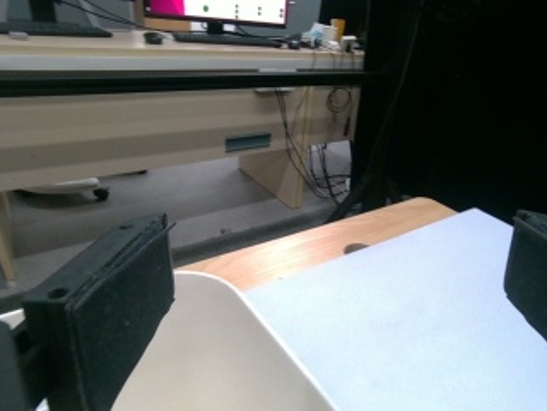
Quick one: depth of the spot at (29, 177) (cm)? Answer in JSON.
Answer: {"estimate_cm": 121.9}
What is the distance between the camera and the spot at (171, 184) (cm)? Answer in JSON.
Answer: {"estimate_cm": 196.5}
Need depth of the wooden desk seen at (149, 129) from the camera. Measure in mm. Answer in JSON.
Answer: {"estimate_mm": 1336}
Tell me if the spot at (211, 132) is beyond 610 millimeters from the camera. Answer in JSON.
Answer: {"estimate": true}
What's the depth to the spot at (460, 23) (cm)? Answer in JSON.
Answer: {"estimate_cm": 126.6}
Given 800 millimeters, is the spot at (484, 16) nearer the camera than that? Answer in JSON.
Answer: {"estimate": false}
